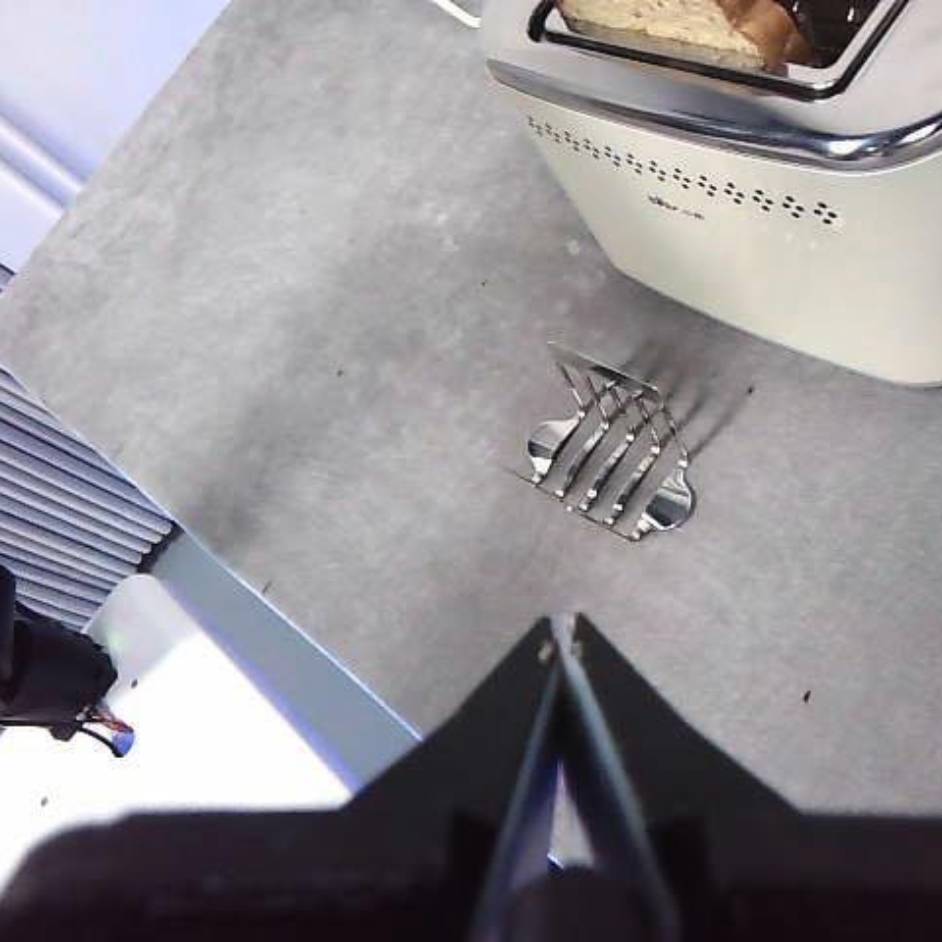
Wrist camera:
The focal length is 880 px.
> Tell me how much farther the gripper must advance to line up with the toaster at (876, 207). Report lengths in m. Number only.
0.22
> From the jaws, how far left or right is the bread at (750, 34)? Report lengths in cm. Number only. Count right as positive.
+7
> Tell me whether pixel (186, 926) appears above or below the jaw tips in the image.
below
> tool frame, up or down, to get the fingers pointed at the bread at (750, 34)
up
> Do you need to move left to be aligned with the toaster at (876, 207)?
no
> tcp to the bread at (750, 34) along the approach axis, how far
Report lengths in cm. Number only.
25
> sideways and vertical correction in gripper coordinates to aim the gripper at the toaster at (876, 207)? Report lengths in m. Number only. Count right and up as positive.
(+0.11, +0.04)
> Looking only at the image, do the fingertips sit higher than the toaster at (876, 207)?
no
